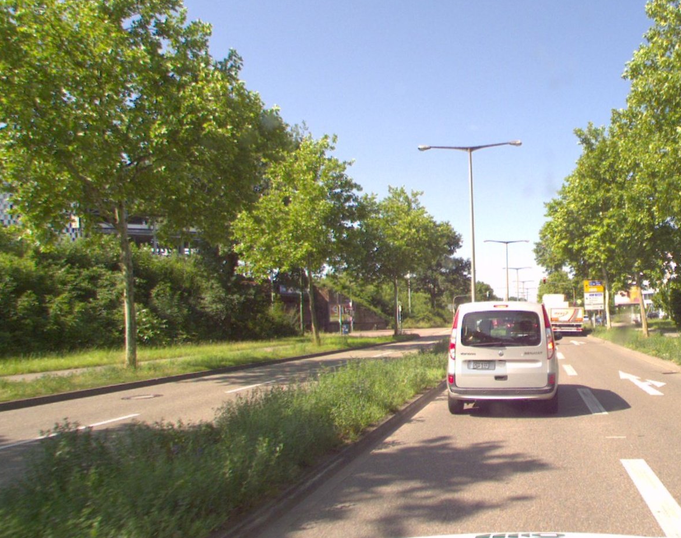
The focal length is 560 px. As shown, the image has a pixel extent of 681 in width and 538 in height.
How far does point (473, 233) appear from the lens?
28.1m

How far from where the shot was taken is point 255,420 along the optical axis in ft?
20.0

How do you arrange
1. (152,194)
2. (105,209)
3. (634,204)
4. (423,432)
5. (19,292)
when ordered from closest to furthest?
(423,432) → (105,209) → (152,194) → (634,204) → (19,292)

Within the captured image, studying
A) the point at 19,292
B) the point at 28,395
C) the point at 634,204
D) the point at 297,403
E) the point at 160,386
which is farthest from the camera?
the point at 19,292

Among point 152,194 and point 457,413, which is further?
point 152,194

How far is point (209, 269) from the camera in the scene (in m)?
44.6

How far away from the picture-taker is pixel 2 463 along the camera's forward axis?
303 inches

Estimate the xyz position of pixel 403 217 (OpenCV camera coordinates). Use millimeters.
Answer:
(5619, -4256, 48153)

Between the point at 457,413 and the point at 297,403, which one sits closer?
the point at 297,403

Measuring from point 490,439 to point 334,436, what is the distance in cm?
190

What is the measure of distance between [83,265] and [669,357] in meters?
36.2

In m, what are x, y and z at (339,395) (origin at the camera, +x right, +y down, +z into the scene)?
(0.05, 1.68, 7.87)

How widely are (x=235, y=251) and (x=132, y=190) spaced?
795 inches

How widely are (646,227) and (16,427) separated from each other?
24.2 meters

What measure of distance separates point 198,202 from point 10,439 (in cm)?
1434

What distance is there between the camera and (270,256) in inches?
1208

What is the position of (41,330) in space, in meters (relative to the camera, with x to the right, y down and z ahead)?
(-12.93, 2.96, 31.25)

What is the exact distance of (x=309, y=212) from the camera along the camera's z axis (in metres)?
29.5

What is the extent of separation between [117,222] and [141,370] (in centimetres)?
434

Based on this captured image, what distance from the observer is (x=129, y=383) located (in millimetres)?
15955

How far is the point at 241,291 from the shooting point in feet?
146

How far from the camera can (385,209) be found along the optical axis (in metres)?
49.0

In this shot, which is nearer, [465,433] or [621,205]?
[465,433]
